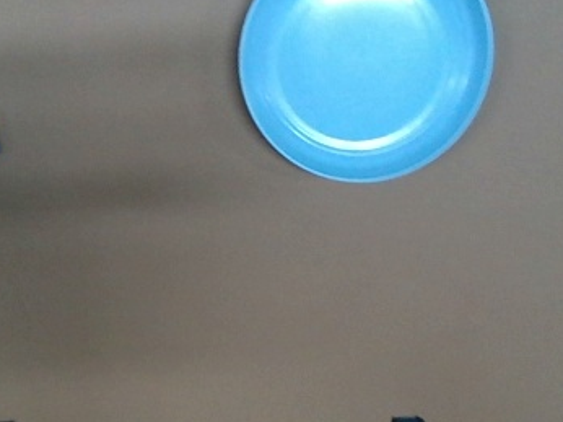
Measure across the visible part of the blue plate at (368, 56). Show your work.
Real size ~ 19.7 cm
Edge pixels: (238, 54), (493, 54)
Apparent size = 493 - 238 = 255 px
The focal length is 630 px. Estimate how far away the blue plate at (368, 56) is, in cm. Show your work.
Distance from the camera = focal length * real size / apparent size = 630 * 19.7 / 255 = 48.7 cm
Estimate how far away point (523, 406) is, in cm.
62.3
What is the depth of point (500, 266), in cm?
57.2
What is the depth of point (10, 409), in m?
0.628
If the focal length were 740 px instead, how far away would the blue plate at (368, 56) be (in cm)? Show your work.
Distance from the camera = focal length * real size / apparent size = 740 * 19.7 / 255 = 57.2 cm
